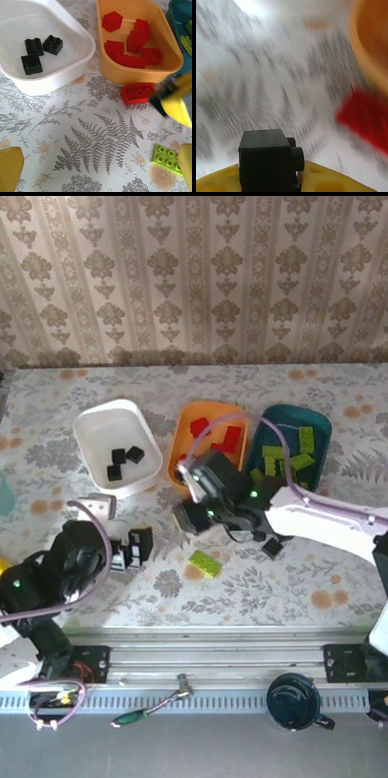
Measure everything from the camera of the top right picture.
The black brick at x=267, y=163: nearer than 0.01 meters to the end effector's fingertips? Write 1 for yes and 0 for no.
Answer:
0
